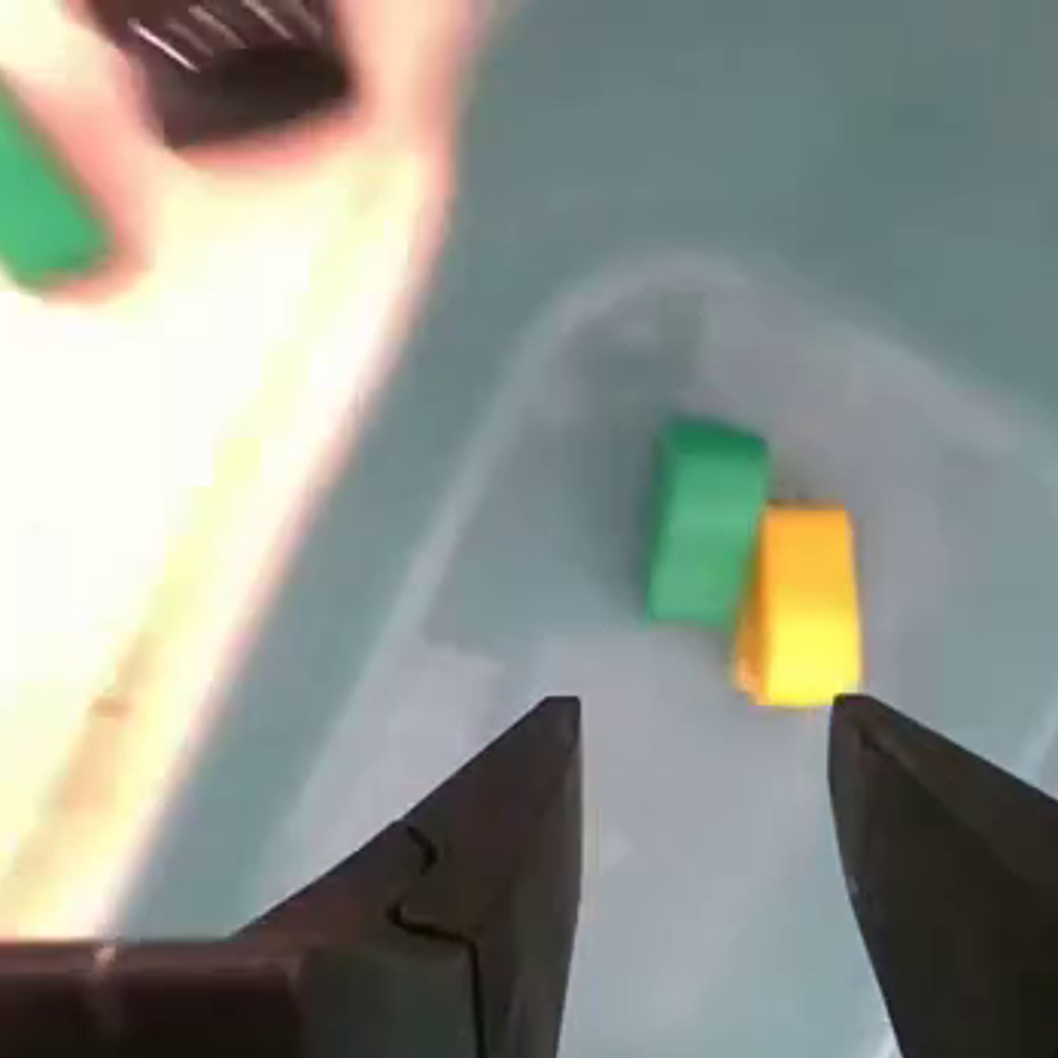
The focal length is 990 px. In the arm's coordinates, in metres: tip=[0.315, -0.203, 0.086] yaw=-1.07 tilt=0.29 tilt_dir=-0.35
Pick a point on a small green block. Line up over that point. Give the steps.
Small green block: at (700, 521)
Where the gripper would land: (563, 582)
Error right in the image ≈ 0.022 m
Error up in the image ≈ 0.014 m
Image right, in the arm's axes = (cos(yaw), sin(yaw)) = (cos(-1.07), sin(-1.07)) = (0.480, -0.877)
Image up, in the arm's axes = (-sin(yaw), cos(yaw)) = (0.877, 0.480)
Move = error right × image right + error up × image up = 0.022 × (0.480, -0.877) + 0.014 × (0.877, 0.480) = (0.023, -0.013) m
Goal = tip + move = (0.315, -0.203) + (0.023, -0.013) = (0.338, -0.216) m
Distance to move = √(0.023² + (-0.013)²) = 0.026 m
Lined up before the move (within 0.02 m)? 0.026 ≥ 0.02, so no
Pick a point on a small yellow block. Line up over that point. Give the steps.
Small yellow block: at (801, 603)
Where the gripper would land: (563, 582)
Error right in the image ≈ 0.038 m
Error up in the image ≈ -0.001 m
Image right, in the arm's axes = (cos(yaw), sin(yaw)) = (cos(-1.07), sin(-1.07)) = (0.480, -0.877)
Image up, in the arm's axes = (-sin(yaw), cos(yaw)) = (0.877, 0.480)
Move = error right × image right + error up × image up = 0.038 × (0.480, -0.877) + (-0.001) × (0.877, 0.480) = (0.017, -0.034) m
Goal = tip + move = (0.315, -0.203) + (0.017, -0.034) = (0.332, -0.237) m
Distance to move = √(0.017² + (-0.034)²) = 0.038 m
Lined up before the move (within 0.02 m)? 0.038 ≥ 0.02, so no
